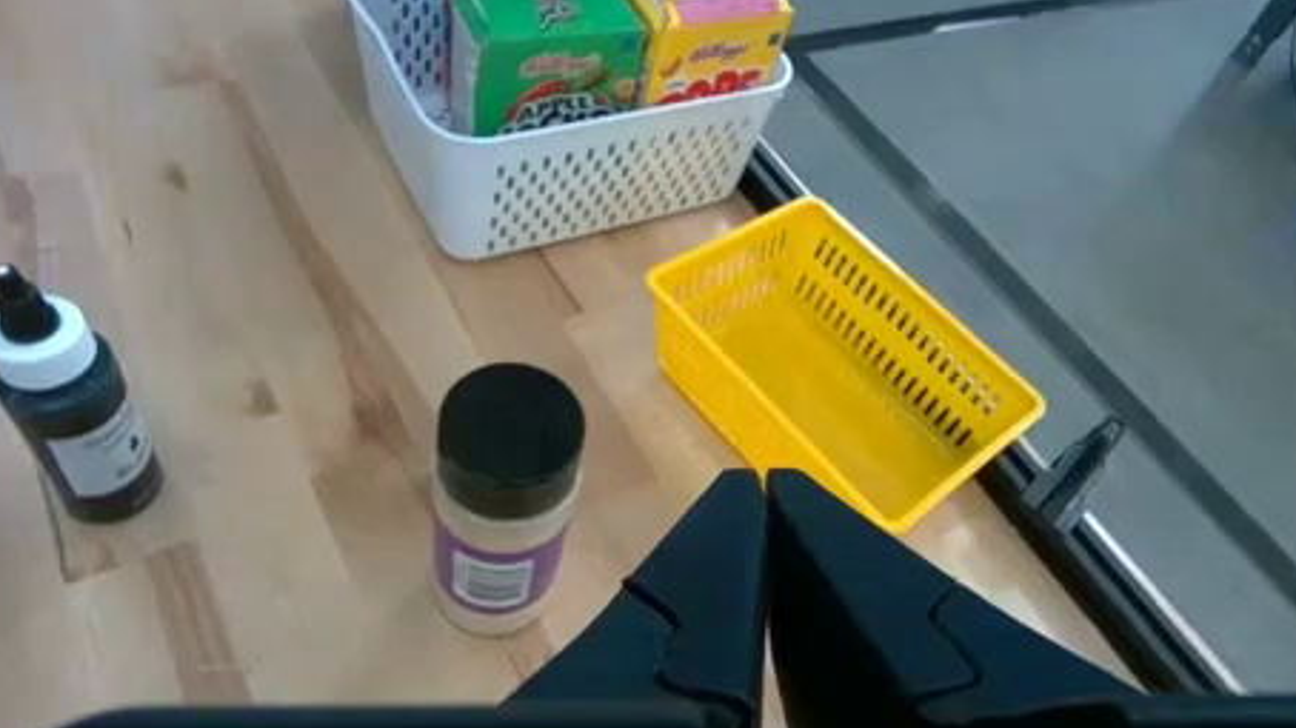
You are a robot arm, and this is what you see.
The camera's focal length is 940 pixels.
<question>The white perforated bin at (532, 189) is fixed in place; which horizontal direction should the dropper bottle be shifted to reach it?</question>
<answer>right</answer>
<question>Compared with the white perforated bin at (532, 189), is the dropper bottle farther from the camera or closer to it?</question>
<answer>closer</answer>
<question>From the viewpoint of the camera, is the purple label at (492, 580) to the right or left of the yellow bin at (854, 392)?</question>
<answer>left</answer>
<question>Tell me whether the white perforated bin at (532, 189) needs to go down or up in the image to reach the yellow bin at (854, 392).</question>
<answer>down</answer>
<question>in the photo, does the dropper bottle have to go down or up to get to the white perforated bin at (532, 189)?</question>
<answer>up</answer>
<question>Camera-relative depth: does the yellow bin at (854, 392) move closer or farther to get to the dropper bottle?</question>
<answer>closer</answer>
